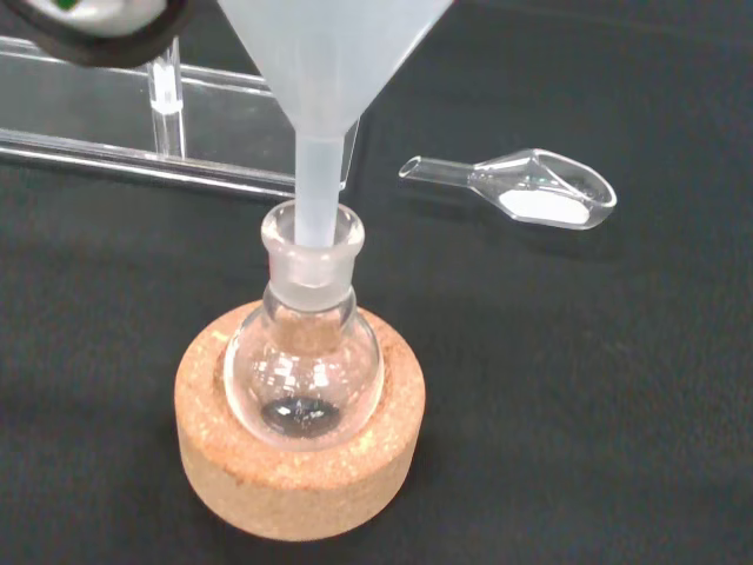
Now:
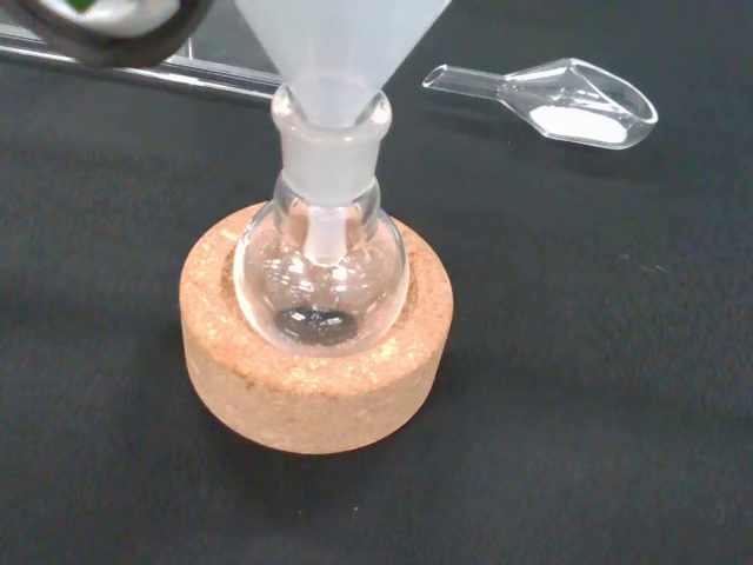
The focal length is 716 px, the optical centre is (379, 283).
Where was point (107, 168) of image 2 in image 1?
[107, 267]
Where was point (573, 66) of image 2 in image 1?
[536, 156]
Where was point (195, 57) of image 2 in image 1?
[188, 156]
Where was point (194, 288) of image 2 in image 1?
[188, 391]
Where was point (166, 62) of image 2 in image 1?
[160, 159]
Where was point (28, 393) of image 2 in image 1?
[36, 491]
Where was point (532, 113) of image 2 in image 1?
[501, 197]
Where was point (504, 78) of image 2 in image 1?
[473, 167]
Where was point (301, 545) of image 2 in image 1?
out of view
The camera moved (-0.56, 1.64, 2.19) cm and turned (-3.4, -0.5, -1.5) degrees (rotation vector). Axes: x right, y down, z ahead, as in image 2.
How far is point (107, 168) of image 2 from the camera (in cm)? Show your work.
In image 1: (107, 267)
Lens distortion: small
Corrected for the turn = (107, 267) rotated by (3.4, 0.5, 1.5) degrees = (114, 217)
Shift in y = 217 - 168 = 49 px
Pixels from centre = 217 - 283 = -66 px
Depth = (focal length * move down - pixels from centre * move ahead) / shift = (716 * 1.64 - (-66) * 2.19) / 49 = (1174.24 - (-144.54)) / 49 = 1318.78 / 49 = 26.9 cm
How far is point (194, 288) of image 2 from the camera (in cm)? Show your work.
In image 1: (188, 391)
Lens distortion: small
Corrected for the turn = (188, 391) rotated by (3.4, 0.5, 1.5) degrees = (194, 343)
Shift in y = 343 - 288 = 55 px
Pixels from centre = 343 - 283 = 60 px
Depth = (focal length * move down - pixels from centre * move ahead) / shift = (716 * 1.64 - 60 * 2.19) / 55 = (1174.24 - 131.4) / 55 = 1042.84 / 55 = 19.0 cm
